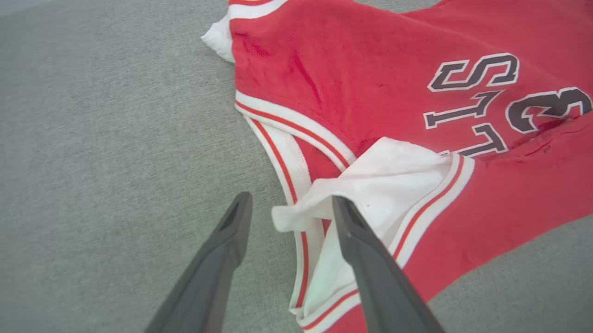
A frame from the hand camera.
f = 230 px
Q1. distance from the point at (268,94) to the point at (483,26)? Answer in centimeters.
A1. ~22.9 centimeters

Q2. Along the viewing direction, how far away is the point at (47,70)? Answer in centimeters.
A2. Approximately 19.0 centimeters.

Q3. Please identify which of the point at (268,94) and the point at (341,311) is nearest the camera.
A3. Going with the point at (341,311).

